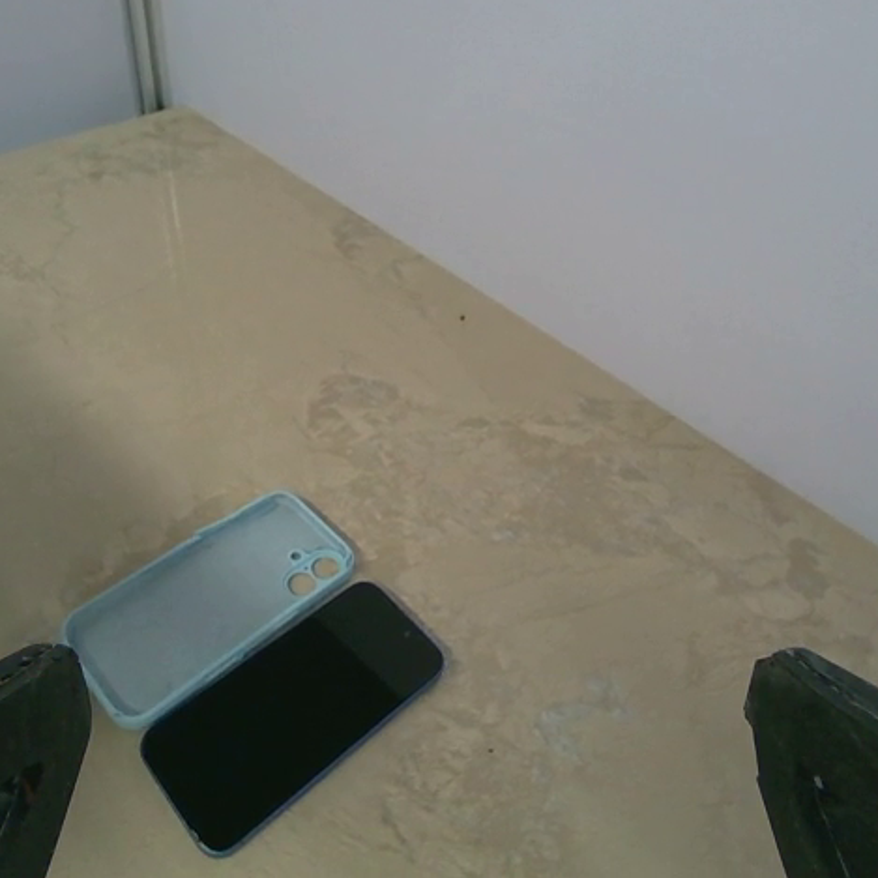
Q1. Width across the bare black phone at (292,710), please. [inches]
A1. around 2.7 inches

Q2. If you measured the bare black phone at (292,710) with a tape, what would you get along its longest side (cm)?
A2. around 14.5 centimeters

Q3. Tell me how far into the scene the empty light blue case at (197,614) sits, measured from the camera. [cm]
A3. around 39.8 centimeters

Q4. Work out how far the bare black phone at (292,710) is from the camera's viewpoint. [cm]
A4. around 36.2 centimeters

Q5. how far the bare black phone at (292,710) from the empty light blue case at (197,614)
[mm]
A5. around 78 millimeters

